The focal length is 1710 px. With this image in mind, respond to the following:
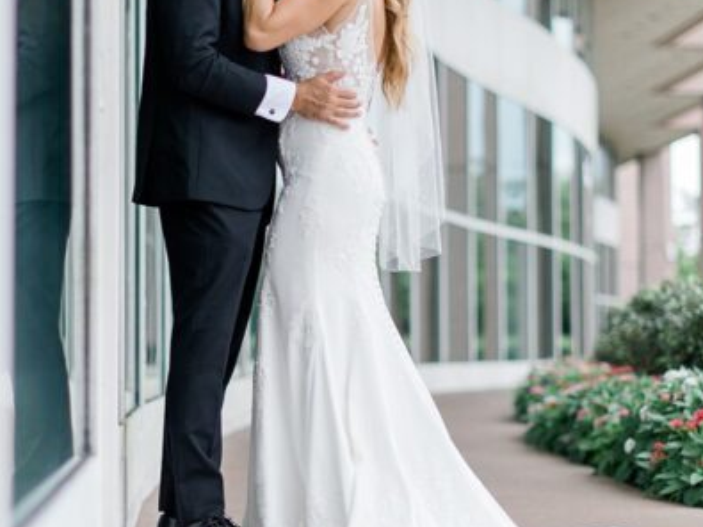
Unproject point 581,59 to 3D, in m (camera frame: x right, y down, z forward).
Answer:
(3.47, -3.08, 25.94)

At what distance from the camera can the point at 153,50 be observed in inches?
196

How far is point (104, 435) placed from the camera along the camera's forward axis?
4.15 meters

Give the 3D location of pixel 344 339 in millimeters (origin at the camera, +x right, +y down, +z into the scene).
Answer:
(-22, 228, 5160)

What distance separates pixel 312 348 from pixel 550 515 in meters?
2.23

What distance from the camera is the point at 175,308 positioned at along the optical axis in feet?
16.5

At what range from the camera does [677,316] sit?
1058 cm

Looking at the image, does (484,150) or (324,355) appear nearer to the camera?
(324,355)

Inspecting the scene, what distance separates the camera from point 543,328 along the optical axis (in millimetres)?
24257

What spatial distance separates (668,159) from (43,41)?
52103mm

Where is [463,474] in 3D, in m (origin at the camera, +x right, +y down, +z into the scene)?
(0.33, 0.63, 5.13)

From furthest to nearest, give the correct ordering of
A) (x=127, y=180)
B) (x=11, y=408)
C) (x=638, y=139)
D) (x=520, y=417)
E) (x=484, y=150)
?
(x=638, y=139)
(x=484, y=150)
(x=520, y=417)
(x=127, y=180)
(x=11, y=408)

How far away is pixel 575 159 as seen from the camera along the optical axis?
2545cm

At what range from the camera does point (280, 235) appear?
5.24 meters

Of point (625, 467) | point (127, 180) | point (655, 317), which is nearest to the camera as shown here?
point (127, 180)

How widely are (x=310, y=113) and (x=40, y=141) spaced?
2.05 m

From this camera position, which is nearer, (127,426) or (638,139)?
(127,426)

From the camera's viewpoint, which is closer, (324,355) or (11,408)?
(11,408)

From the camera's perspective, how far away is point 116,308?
4433 mm

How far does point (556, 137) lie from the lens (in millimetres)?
24011

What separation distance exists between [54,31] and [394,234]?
271cm

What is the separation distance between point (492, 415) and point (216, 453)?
10.5 meters

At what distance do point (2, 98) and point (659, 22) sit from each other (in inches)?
1207
